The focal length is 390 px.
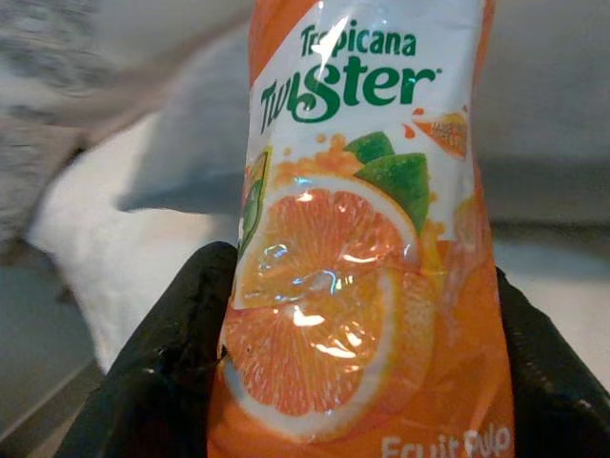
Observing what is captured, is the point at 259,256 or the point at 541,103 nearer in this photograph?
the point at 259,256

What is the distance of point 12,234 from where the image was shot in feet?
1.88

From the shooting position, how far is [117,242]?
1.390 ft

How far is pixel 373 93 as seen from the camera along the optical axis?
0.07 metres

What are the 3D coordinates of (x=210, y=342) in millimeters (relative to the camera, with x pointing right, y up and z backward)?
(-17, -20, -66)

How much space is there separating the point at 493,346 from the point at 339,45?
0.06m

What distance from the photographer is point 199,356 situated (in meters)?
0.06

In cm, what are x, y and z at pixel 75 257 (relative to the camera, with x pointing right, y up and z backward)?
(-27.1, -3.9, -45.2)

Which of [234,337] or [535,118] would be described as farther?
[535,118]

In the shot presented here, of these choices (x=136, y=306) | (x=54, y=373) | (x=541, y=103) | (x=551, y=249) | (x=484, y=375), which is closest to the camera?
(x=484, y=375)

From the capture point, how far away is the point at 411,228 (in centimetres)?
6.3

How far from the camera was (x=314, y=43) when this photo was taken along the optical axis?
72 millimetres

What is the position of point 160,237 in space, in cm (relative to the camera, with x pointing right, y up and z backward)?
(-15.0, -1.4, -39.6)

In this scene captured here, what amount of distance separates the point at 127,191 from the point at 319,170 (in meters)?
0.25

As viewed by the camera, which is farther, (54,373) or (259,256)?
(54,373)

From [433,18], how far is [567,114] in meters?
0.13

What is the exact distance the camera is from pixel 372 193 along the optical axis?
0.06 m

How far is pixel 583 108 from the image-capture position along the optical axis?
163mm

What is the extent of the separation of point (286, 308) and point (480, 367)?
0.03 m

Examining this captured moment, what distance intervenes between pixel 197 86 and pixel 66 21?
0.54 m

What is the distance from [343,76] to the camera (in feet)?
0.23

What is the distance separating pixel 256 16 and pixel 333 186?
49mm

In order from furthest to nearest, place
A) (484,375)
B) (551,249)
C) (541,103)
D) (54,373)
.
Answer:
1. (54,373)
2. (551,249)
3. (541,103)
4. (484,375)
